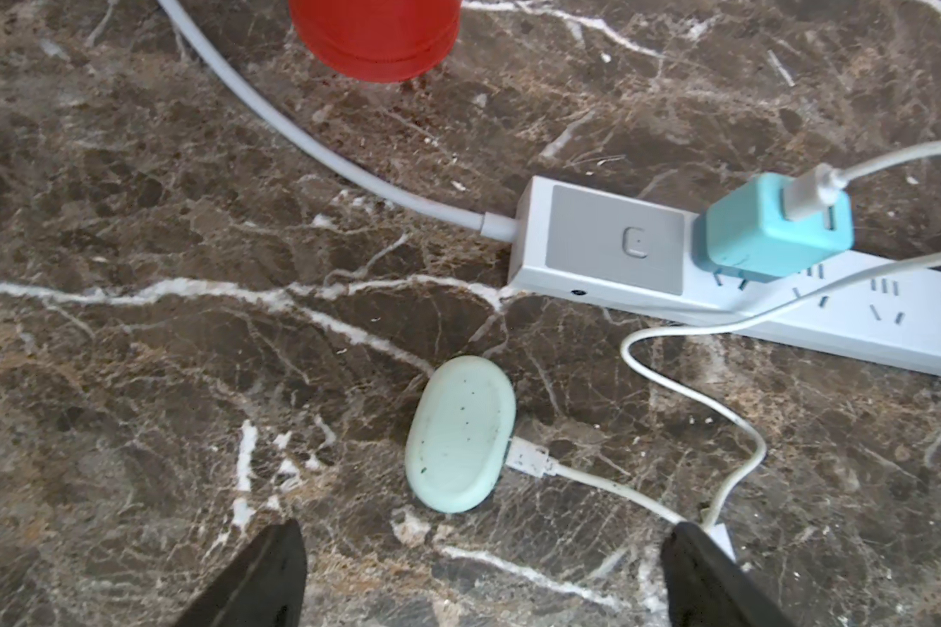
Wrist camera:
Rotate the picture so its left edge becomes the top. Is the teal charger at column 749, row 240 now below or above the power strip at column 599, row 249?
Below

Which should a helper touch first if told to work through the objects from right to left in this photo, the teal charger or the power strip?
The teal charger

